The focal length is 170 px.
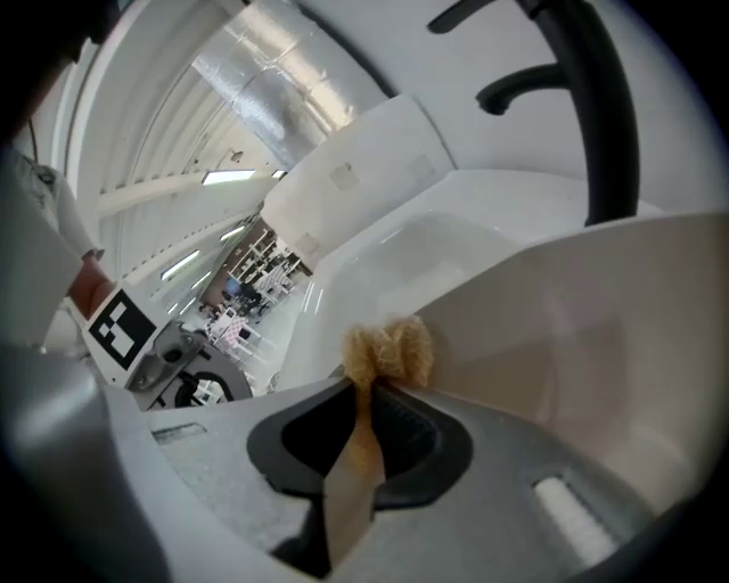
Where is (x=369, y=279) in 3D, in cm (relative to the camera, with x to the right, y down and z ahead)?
(0.6, -2.3, 33.0)

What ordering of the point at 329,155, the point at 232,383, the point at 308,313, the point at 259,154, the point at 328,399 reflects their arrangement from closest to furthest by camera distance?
1. the point at 328,399
2. the point at 232,383
3. the point at 308,313
4. the point at 329,155
5. the point at 259,154

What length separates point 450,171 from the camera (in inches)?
14.24

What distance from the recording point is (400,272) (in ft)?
1.05

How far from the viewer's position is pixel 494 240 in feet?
0.53

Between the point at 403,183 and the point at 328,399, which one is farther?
the point at 403,183

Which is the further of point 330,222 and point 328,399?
point 330,222

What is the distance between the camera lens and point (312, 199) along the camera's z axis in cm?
41.0

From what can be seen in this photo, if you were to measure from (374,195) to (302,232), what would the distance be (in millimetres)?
223

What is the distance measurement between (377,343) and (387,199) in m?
0.41

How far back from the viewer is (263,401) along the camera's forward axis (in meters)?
0.06

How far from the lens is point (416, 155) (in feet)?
1.14

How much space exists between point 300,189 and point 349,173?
13.4 centimetres

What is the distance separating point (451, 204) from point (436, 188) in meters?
0.11

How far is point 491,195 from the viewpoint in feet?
0.62

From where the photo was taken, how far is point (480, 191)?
21.3 centimetres

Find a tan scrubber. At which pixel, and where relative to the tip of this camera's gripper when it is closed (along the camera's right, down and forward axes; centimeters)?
[390,351], offset (2.3, -1.4, 0.3)

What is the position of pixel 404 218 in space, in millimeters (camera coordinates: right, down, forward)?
(75, -145, 319)
